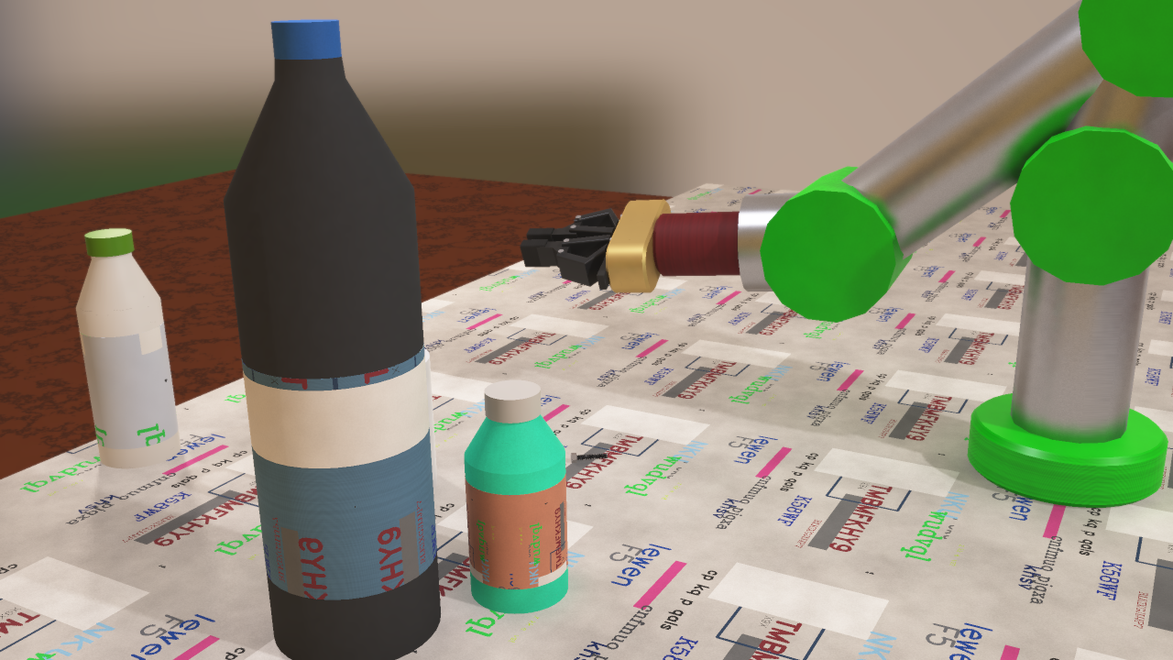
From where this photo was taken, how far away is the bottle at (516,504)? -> 59 cm.
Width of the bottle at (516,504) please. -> 5 cm.
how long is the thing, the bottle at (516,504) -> 13 cm.
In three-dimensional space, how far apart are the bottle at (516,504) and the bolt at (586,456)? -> 21 cm.
